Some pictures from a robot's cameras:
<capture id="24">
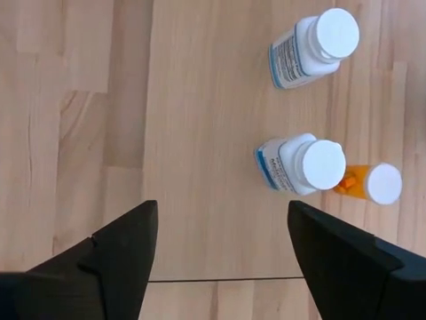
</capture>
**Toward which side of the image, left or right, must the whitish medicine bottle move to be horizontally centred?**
Left

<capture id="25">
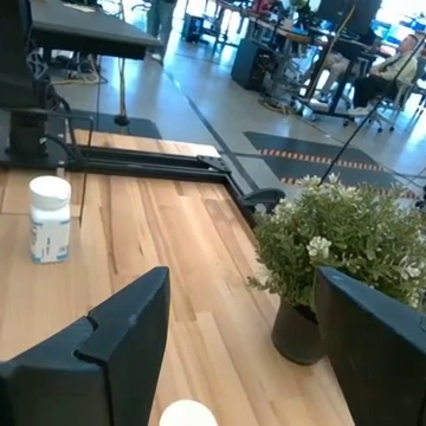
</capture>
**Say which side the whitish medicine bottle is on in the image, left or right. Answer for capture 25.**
Left

